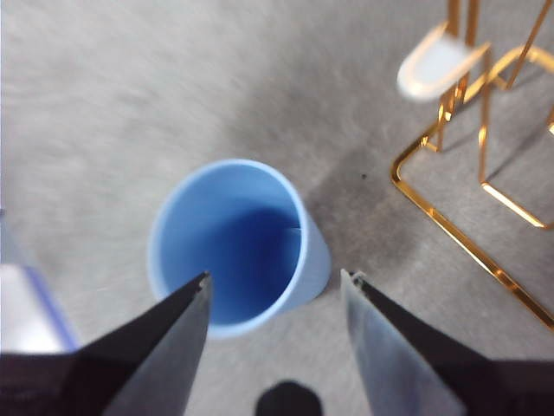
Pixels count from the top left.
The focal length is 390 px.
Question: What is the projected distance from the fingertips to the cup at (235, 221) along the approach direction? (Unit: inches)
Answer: I'd say 4.3 in.

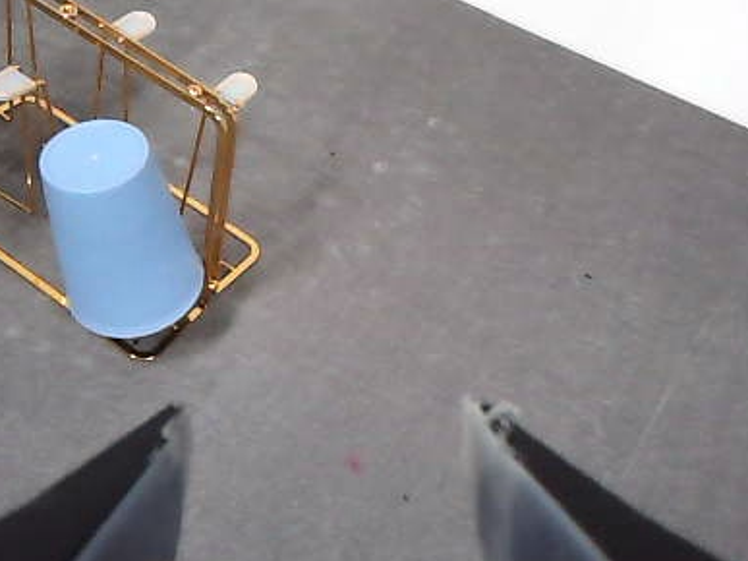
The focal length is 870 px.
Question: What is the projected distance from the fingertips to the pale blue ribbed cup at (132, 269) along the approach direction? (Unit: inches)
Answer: I'd say 12.4 in.

